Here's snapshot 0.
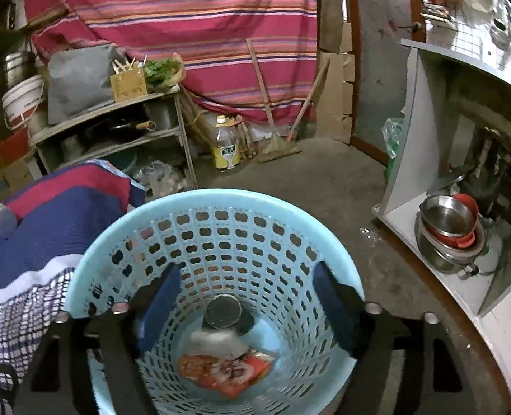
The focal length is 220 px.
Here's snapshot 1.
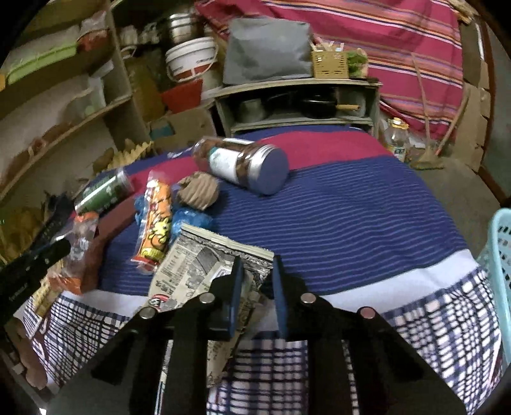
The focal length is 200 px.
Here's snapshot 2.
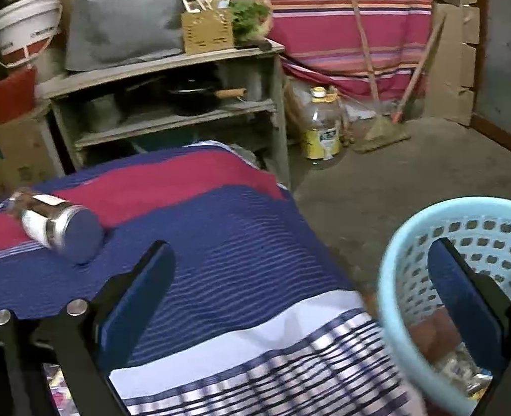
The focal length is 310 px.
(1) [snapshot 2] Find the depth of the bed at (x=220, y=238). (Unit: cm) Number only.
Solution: 29.6
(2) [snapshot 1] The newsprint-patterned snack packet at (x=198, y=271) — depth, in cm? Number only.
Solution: 13.8
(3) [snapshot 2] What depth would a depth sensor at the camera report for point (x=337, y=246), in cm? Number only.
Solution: 98.8
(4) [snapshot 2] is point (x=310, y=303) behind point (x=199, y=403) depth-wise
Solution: yep
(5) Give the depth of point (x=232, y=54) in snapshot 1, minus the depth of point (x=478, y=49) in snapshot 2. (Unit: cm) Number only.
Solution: -39.3
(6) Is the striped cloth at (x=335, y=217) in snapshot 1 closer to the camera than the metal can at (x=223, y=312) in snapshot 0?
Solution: yep
